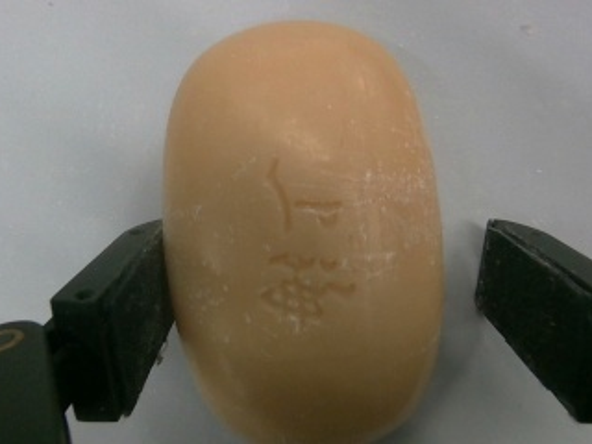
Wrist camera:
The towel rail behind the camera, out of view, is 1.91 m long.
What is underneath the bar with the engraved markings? The bar is on a plain pale grey surface.
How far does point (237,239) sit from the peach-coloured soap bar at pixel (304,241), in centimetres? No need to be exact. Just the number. 1
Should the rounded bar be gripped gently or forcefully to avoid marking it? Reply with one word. Gently
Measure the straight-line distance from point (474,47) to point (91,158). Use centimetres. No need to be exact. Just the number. 10
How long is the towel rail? 1.91 m long
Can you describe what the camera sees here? A smooth, rounded, peach-coloured bar that looks like soap lies on a plain pale grey surface. It has shallow markings pressed into its top. Dark gripper fingers come in from the left and right edges of the view.
